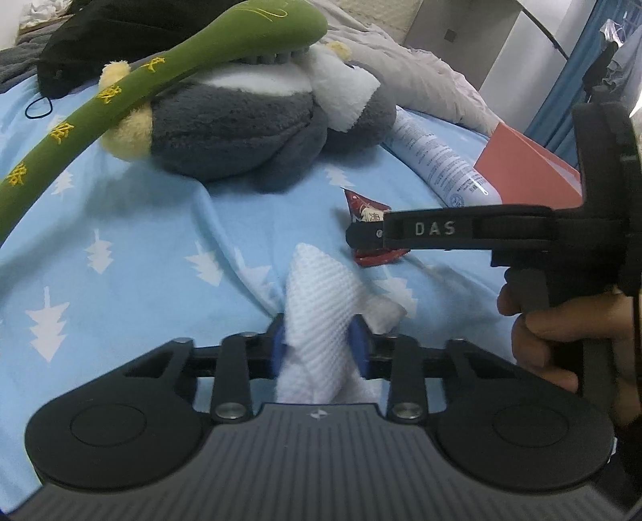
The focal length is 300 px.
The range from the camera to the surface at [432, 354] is 94 mm.
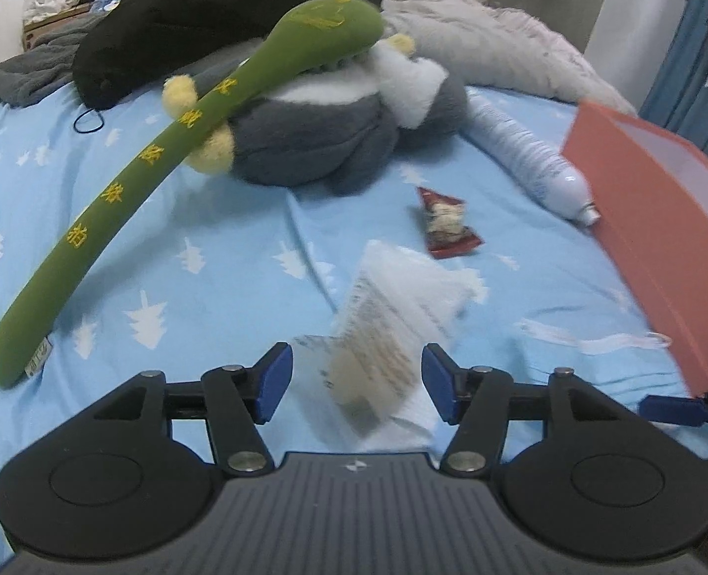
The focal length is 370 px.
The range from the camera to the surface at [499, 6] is 1488 mm.
